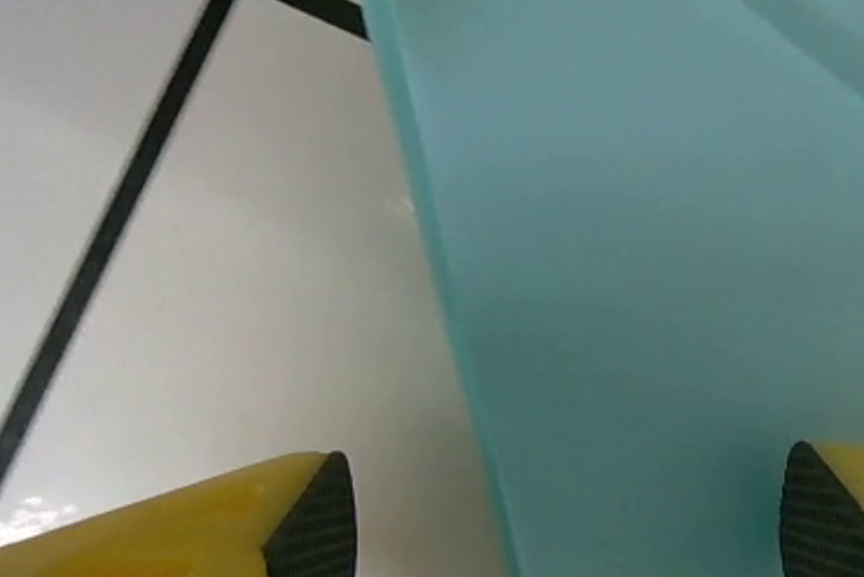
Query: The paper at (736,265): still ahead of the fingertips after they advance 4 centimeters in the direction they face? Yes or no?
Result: no
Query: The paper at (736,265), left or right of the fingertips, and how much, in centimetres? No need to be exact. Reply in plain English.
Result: Measured sideways from the fingers, the position of the paper at (736,265) is 2 centimeters to the right.
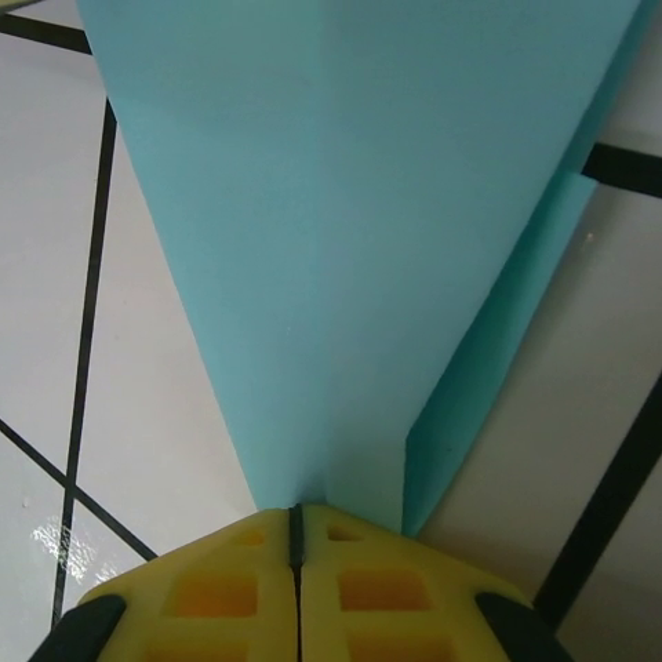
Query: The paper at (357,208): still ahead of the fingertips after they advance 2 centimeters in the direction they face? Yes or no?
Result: no
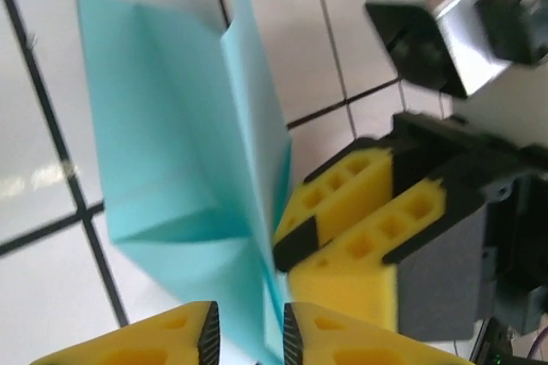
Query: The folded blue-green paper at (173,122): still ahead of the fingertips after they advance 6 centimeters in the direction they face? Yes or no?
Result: yes
